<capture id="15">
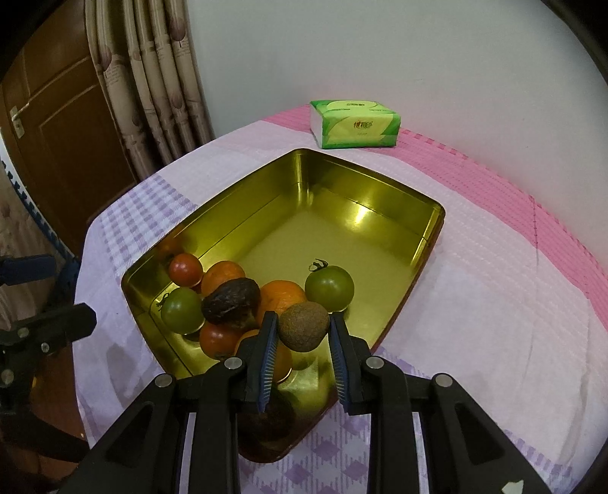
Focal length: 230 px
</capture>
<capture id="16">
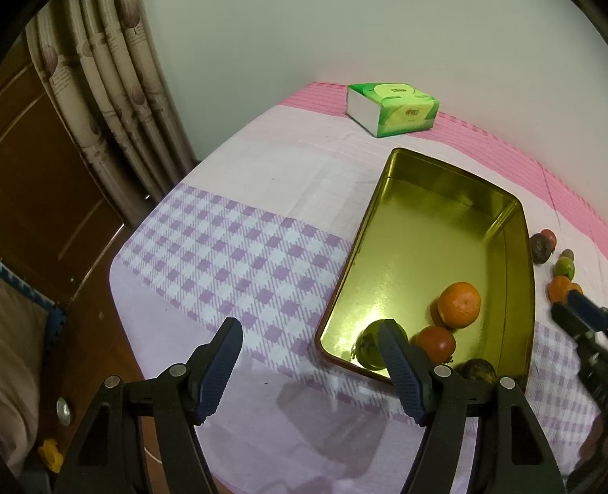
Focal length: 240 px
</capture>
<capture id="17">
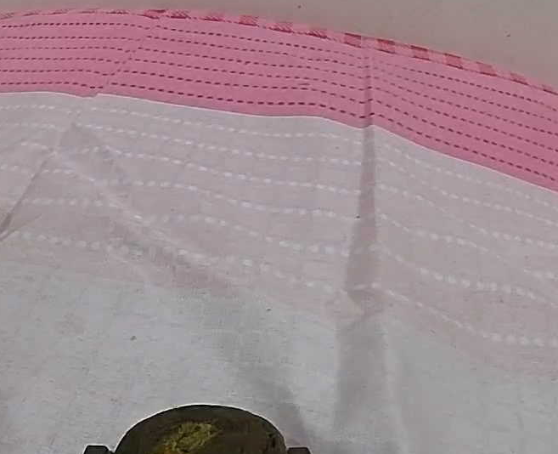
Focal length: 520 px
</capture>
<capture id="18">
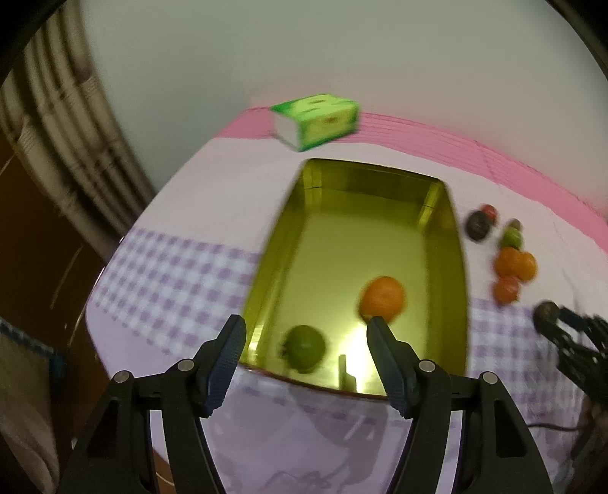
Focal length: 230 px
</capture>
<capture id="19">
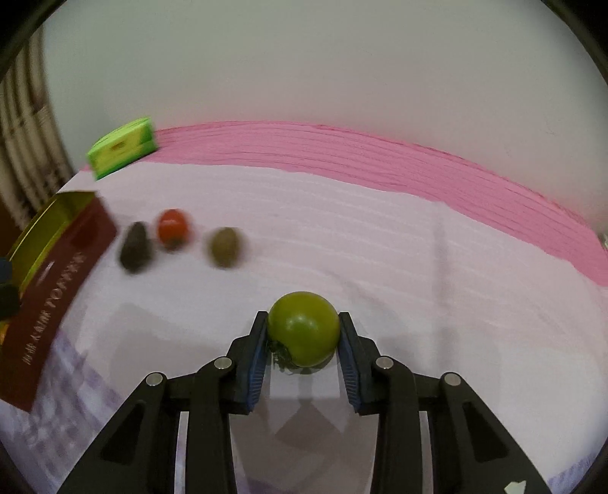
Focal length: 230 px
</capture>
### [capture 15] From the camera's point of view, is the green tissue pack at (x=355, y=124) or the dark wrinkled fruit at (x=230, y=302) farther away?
green tissue pack

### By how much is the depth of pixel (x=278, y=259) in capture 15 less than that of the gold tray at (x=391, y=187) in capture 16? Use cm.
6

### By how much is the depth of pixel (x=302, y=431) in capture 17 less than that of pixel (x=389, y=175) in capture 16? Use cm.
15

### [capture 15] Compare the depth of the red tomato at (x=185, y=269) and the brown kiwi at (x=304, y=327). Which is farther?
red tomato

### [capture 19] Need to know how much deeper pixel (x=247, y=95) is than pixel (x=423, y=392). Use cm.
26

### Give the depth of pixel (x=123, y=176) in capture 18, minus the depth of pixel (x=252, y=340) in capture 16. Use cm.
57

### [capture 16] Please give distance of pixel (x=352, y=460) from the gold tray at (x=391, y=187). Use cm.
28

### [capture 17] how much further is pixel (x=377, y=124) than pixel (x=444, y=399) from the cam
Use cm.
12

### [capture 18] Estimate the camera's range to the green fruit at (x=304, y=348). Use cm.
16

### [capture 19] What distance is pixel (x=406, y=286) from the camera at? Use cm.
14

